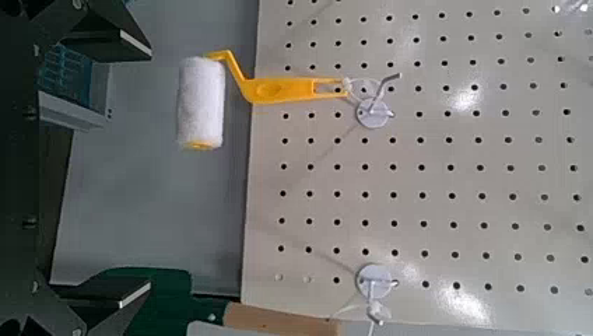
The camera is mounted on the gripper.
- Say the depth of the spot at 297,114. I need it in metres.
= 0.338
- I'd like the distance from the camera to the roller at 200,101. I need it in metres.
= 0.267
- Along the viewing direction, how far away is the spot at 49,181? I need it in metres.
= 0.380
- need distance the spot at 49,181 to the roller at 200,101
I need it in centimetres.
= 26.6
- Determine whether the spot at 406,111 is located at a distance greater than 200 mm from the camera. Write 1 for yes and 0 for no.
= 1
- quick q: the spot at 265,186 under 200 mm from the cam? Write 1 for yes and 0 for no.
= 0
